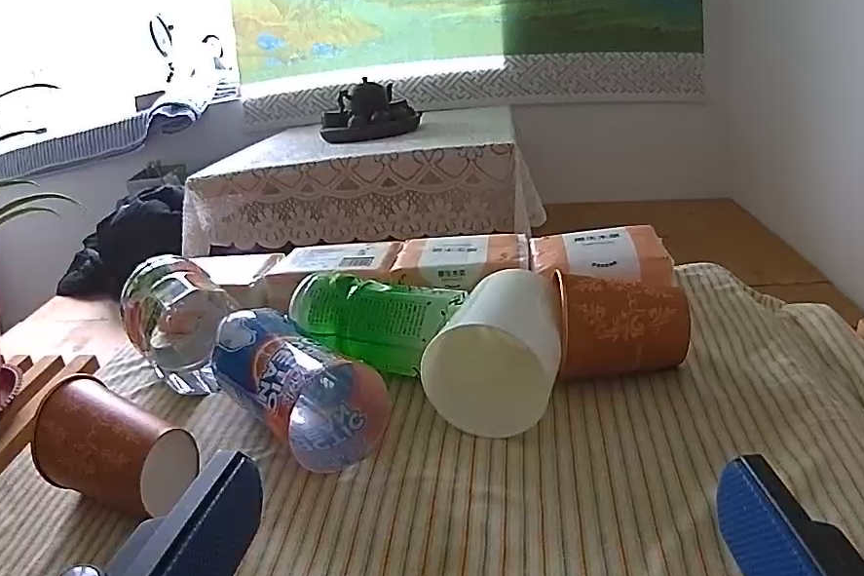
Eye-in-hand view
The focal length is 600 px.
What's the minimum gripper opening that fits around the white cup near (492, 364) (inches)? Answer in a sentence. The white cup near (492, 364) has a width of 2.7 inches.
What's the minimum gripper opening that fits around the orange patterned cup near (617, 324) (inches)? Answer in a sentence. The orange patterned cup near (617, 324) has a width of 2.3 inches.
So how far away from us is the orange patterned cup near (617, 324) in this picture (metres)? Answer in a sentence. The orange patterned cup near (617, 324) appears at a camera distance of 0.368 metres.
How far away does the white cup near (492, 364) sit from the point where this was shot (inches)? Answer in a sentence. Looking through the camera, the white cup near (492, 364) is about 13.0 inches away.
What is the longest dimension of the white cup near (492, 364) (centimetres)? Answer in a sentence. The physical length of the white cup near (492, 364) comes to roughly 11.0 centimetres.
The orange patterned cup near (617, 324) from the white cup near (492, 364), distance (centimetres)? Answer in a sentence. Taking depth into account, the orange patterned cup near (617, 324) and the white cup near (492, 364) are 8.8 centimetres apart.
